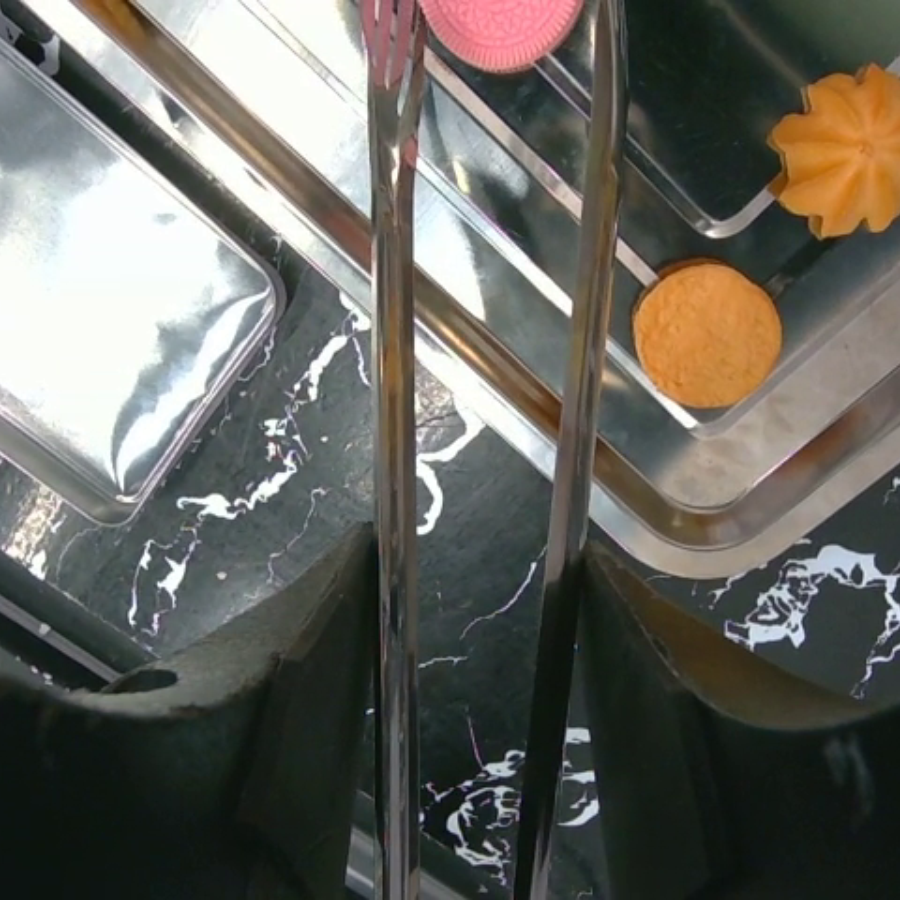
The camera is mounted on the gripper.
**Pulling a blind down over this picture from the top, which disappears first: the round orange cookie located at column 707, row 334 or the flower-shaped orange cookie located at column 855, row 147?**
the flower-shaped orange cookie

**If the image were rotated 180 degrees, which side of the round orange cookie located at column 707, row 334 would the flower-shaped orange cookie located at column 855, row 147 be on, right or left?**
left

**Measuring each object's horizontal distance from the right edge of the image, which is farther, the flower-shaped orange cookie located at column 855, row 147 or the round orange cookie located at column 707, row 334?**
the round orange cookie

